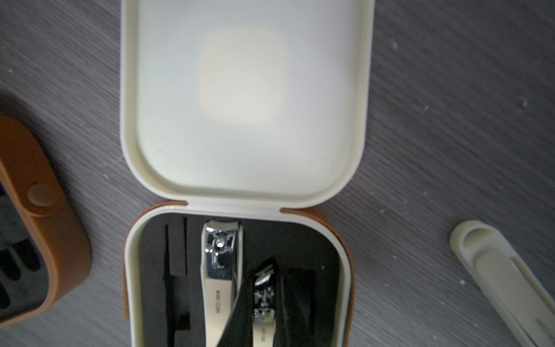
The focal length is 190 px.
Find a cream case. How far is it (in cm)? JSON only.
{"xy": [243, 107], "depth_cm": 9.1}
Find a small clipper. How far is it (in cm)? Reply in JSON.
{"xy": [222, 234], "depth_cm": 8.6}
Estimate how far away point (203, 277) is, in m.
0.088
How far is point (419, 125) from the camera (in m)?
0.089
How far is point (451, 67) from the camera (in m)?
0.085
